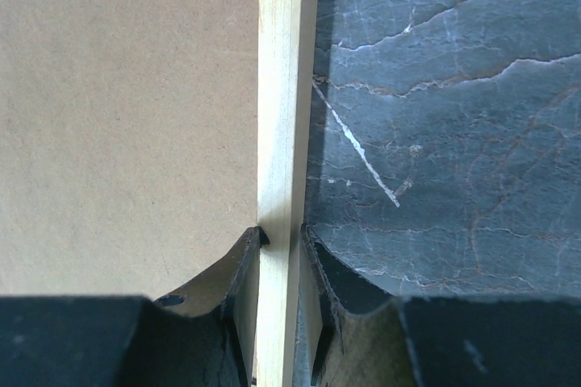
the brown board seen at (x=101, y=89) lateral side relative to the gripper: left
the brown board distance along gripper axis: 70 mm
